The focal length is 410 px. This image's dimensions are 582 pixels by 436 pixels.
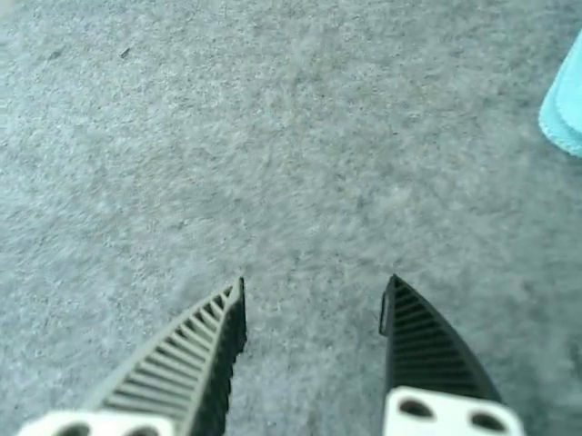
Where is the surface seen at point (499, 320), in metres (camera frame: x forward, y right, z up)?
(0.146, 0.074, -0.036)

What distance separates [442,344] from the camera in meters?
0.099

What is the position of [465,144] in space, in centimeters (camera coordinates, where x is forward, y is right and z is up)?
(17.5, 7.4, 3.2)

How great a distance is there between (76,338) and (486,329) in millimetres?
176

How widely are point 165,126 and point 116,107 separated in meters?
0.042

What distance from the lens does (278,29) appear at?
23.4 centimetres

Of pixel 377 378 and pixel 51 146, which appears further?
pixel 51 146

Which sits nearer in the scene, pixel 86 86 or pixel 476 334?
pixel 476 334

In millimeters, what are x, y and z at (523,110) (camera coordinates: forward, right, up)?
(174, 98, 46)

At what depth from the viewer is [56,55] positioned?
289 millimetres

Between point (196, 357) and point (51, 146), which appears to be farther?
point (51, 146)

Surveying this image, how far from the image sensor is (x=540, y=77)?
177mm

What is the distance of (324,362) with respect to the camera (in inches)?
6.16

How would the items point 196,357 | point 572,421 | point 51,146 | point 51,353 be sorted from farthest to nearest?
point 51,146 > point 51,353 > point 572,421 > point 196,357

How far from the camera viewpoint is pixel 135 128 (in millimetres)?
235

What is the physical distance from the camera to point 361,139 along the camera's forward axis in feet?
0.622

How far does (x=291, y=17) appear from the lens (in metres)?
0.234

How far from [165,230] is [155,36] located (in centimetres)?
13.9

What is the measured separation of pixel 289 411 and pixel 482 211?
0.107 meters

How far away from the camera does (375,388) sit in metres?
0.148

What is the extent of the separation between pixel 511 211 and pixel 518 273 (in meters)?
0.025

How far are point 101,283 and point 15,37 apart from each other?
24.4cm

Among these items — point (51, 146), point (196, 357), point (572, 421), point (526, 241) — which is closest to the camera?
point (196, 357)
